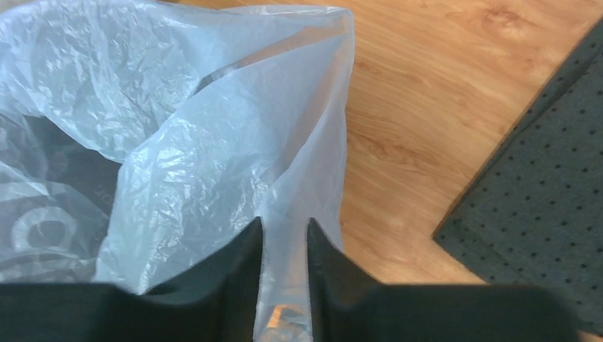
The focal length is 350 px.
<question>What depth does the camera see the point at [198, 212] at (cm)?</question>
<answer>16.7 cm</answer>
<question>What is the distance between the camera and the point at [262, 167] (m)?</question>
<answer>0.168 m</answer>
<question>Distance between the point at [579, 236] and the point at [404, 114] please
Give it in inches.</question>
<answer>8.6 in</answer>
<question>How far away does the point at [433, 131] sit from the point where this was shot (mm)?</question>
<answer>405 mm</answer>
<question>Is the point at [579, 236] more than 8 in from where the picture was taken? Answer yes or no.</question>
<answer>yes</answer>
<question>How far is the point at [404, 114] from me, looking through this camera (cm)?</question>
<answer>41.2 cm</answer>
